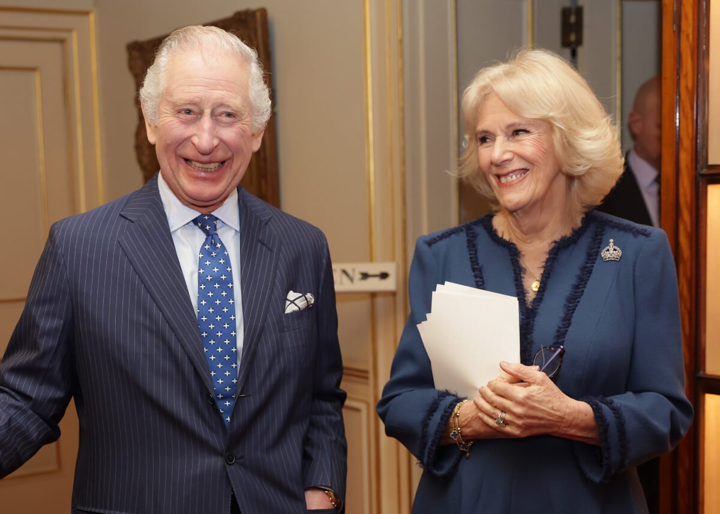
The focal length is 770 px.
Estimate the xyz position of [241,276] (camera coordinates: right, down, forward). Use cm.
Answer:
(-26, 4, 172)

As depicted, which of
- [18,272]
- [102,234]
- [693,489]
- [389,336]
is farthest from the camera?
[18,272]

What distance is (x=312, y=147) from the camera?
12.3 ft

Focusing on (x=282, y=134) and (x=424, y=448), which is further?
(x=282, y=134)

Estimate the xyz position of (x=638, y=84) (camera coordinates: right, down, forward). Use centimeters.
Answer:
(137, -85, 379)

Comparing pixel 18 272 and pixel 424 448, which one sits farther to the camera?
pixel 18 272

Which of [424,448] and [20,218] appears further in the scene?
[20,218]

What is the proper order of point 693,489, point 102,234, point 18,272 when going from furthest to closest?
point 18,272 > point 693,489 > point 102,234

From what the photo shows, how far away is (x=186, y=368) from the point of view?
5.23ft

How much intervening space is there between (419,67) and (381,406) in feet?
6.09

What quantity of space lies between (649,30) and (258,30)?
6.27 ft

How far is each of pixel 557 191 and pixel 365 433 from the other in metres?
1.99

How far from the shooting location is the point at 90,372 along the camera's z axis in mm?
1603

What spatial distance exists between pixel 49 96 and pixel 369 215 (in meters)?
2.51

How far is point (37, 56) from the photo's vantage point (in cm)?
473

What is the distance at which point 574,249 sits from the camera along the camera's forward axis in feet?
6.22

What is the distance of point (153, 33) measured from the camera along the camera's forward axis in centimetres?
456

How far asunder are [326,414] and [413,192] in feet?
5.44

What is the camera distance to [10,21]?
4574 millimetres

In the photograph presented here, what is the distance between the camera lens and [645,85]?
374 centimetres

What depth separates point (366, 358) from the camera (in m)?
3.55

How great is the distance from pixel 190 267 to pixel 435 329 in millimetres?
570

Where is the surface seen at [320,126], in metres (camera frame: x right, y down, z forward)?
(-0.19, -0.62, 3.68)
